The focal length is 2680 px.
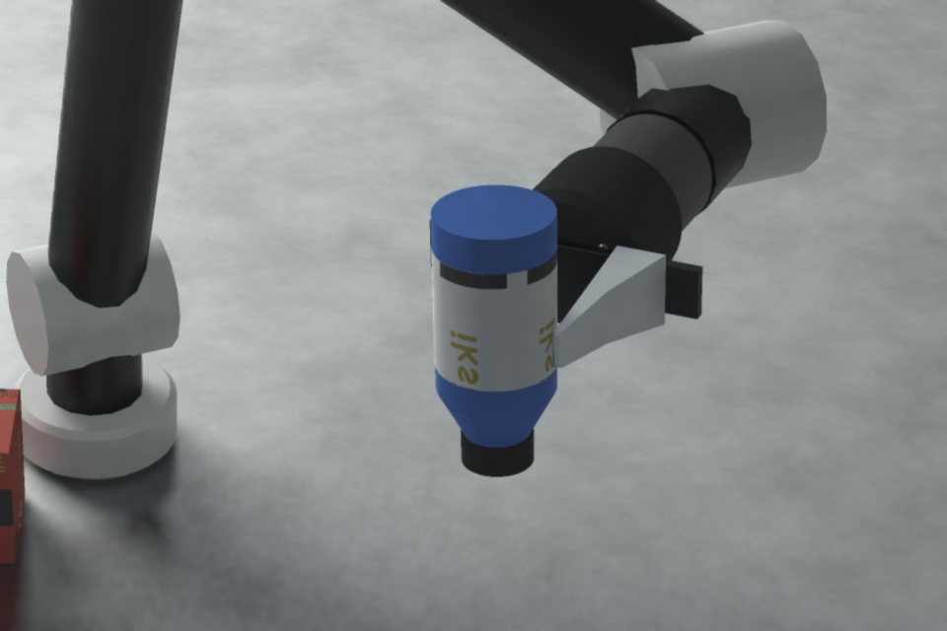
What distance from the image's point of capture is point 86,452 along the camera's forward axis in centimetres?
157.3

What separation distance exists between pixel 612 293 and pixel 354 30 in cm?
105.0

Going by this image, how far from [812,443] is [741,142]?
474 mm

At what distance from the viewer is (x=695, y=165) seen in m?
1.18

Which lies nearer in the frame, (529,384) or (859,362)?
(529,384)

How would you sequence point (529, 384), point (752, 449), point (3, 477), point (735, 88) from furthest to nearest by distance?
1. point (752, 449)
2. point (3, 477)
3. point (735, 88)
4. point (529, 384)

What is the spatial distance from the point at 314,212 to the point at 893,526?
0.49 m

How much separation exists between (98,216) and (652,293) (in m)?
0.48

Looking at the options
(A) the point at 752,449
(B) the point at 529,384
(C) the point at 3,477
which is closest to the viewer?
(B) the point at 529,384

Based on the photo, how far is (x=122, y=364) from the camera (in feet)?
5.16

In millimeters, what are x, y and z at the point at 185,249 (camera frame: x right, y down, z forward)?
(-195, -44, 1811)

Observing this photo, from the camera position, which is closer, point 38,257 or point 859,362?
point 38,257

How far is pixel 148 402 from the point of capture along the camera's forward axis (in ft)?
5.24

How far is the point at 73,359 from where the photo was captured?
5.073ft

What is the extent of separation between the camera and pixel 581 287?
112.2 cm

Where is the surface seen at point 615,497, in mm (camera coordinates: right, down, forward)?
(85, 109, 1603)

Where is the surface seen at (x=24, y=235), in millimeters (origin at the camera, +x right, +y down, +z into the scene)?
(-305, -55, 1815)

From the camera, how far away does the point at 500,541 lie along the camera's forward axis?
1561 mm

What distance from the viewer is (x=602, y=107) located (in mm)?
1263

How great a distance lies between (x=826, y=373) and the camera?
1.73 m

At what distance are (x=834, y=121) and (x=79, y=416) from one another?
695 millimetres

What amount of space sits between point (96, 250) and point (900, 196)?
671mm

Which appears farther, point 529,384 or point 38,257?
point 38,257
